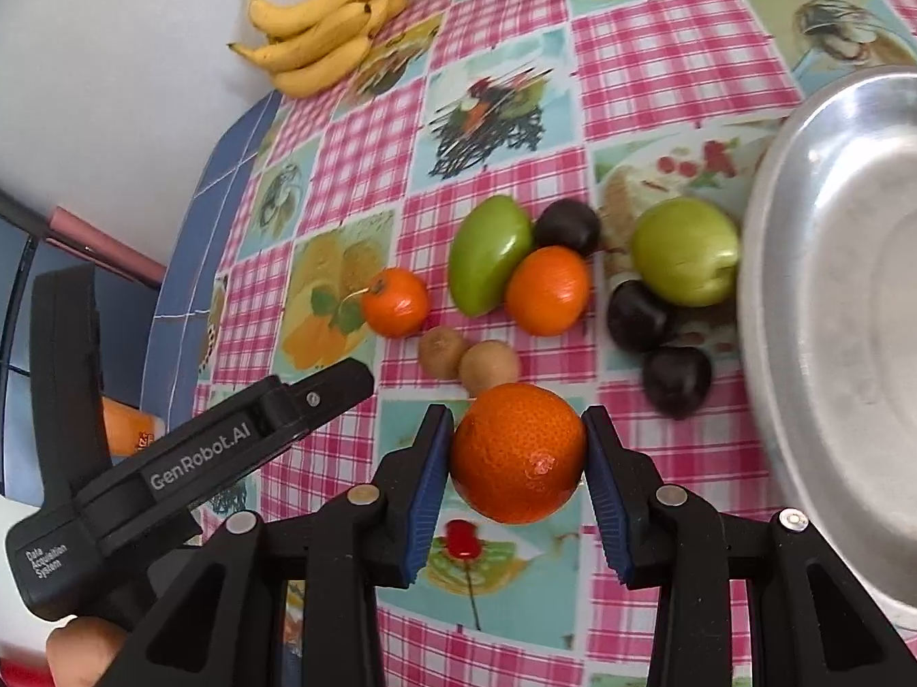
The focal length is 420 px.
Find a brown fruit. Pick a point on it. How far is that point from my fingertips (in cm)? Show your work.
Where the fingertips would meet: at (515, 420), depth ≈ 12.9 cm
Brown fruit: at (490, 365), depth ≈ 17.4 cm
Forward = object depth − fingertip depth = 17.4 − 12.9 = 4.5 cm
Right of the fingertips ≈ -1.0 cm
Down from the fingertips ≈ -1.1 cm
Total distance = √(forward² + right² + down²) = √(4.5² + (-1.0)² + (-1.1)²) = 4.7 cm
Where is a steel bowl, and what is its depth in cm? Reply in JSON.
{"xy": [843, 233], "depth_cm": 13.6}
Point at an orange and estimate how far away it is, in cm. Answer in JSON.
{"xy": [521, 442], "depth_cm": 10.1}
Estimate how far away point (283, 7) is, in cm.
34.6
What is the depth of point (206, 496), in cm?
8.4
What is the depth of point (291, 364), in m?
0.272
